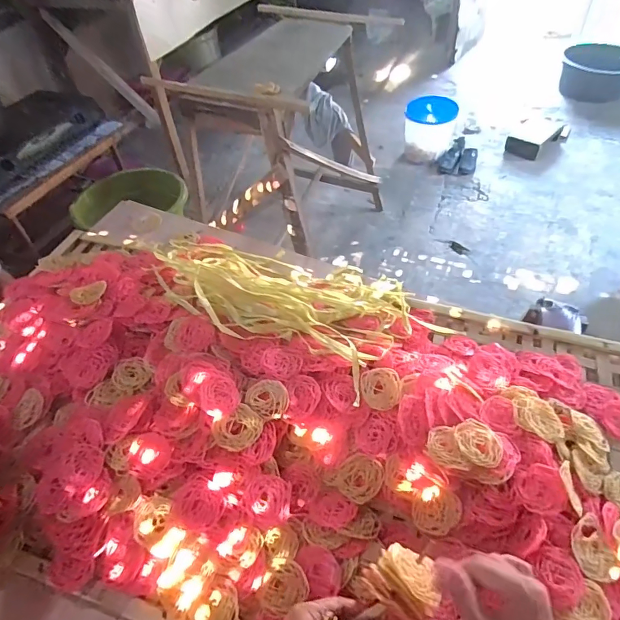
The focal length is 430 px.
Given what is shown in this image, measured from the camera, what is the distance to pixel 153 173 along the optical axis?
1987mm

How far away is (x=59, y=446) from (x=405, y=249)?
181.0 centimetres

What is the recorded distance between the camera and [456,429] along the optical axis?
0.605 metres

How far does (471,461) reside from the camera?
575 millimetres

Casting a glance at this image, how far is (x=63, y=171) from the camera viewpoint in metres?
2.024

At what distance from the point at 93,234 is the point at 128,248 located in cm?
13.3

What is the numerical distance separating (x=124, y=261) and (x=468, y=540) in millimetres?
810

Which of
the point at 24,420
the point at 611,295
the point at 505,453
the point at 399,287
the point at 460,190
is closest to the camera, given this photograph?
the point at 505,453

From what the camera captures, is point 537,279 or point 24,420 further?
point 537,279

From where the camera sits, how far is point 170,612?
53.6cm

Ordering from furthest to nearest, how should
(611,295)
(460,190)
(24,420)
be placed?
(460,190)
(611,295)
(24,420)

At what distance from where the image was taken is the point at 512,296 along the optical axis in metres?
1.915

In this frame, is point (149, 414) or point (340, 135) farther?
point (340, 135)

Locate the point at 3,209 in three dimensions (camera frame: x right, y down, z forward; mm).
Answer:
(-1305, -426, 1849)

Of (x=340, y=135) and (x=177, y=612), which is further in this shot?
(x=340, y=135)

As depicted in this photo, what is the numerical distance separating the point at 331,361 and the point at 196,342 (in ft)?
0.740

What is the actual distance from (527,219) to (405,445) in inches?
81.77

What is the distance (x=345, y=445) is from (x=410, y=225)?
181.9cm

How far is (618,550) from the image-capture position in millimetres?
548

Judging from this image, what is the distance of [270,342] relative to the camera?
28.24 inches

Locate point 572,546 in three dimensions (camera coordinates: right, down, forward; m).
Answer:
(0.326, 0.293, 0.540)

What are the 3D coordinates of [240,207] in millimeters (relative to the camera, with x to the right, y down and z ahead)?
(-234, -345, 1462)

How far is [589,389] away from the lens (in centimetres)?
71.3
